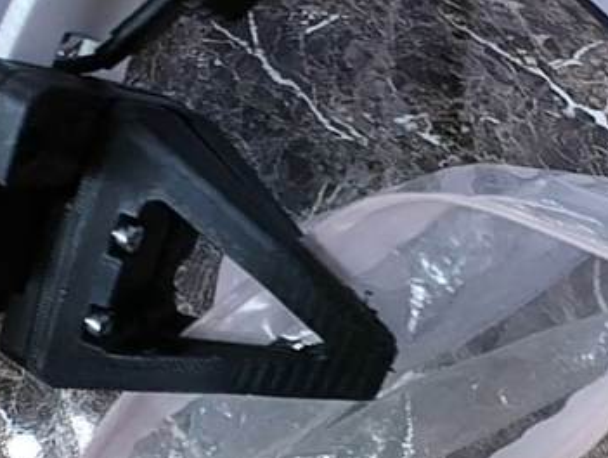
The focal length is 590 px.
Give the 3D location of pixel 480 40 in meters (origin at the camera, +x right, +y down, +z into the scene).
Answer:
(0.163, -0.175, 0.516)

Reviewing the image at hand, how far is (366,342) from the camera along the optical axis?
4.95 inches

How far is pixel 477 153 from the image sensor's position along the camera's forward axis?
0.45 metres

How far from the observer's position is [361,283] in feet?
0.43

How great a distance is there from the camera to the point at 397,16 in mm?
549

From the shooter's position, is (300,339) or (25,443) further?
(25,443)

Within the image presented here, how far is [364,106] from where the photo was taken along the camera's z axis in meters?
0.49

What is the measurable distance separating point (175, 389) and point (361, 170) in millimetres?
351

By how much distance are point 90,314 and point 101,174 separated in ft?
0.10

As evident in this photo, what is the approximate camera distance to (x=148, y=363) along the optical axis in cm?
12.6

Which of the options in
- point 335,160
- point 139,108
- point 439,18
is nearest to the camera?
point 139,108

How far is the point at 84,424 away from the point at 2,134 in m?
0.35

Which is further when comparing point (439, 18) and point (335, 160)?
point (439, 18)

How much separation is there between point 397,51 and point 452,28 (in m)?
0.06

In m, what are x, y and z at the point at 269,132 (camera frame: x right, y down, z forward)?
(-0.029, -0.080, 0.494)

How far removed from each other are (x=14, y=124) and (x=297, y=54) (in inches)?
18.47

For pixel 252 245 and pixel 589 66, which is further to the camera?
pixel 589 66

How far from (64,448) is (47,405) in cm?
3.7

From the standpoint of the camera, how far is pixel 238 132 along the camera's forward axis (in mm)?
499

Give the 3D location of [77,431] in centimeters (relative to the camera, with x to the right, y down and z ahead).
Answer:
(-16.2, 14.2, 38.5)

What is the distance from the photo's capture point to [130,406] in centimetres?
14.7

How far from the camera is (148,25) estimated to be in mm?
132

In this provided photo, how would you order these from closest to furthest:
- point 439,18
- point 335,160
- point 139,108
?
point 139,108 → point 335,160 → point 439,18
